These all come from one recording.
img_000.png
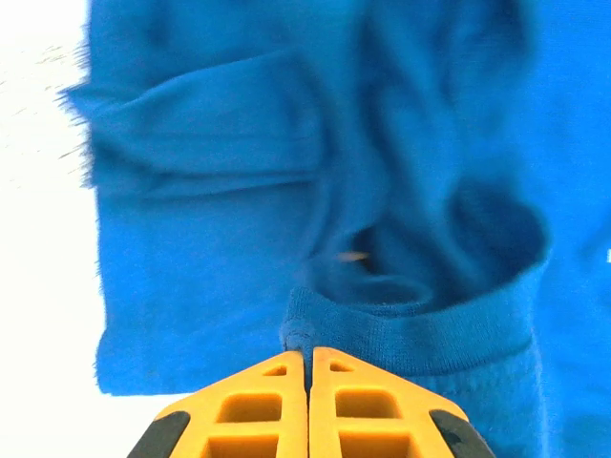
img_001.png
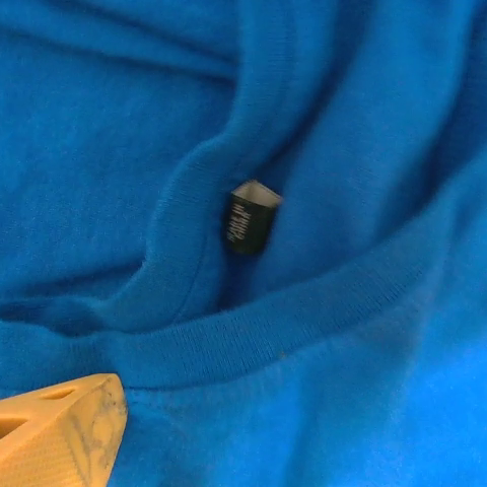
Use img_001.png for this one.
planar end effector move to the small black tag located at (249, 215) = 0.7 in to the left and 1.3 in up
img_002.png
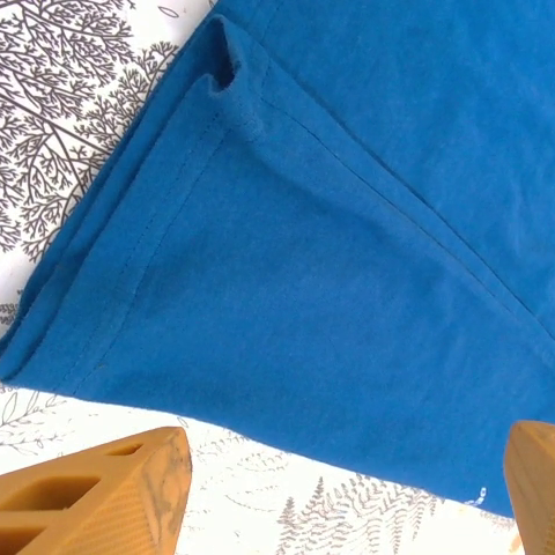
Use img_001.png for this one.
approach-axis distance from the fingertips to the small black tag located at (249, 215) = 1.2 in
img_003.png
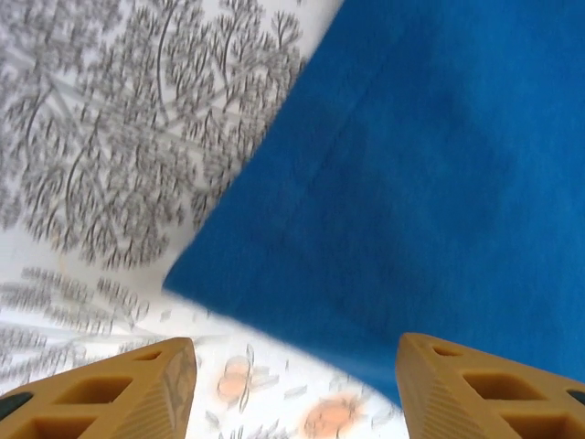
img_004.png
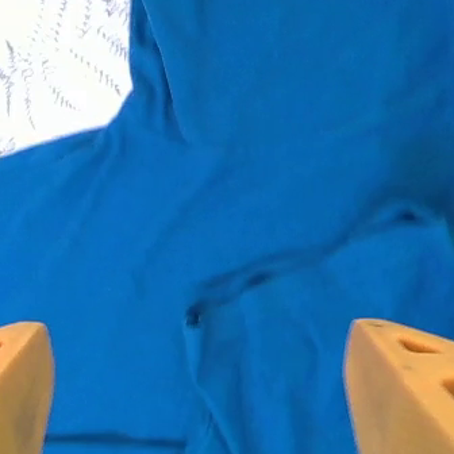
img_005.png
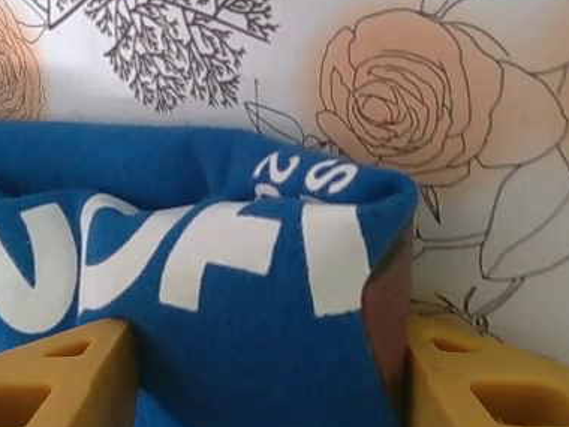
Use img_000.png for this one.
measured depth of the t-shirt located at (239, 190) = 6.2 in
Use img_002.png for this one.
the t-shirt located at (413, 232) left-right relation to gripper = right
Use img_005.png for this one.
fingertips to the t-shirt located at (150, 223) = 0.7 in to the left, 0.7 in up and 0.4 in forward
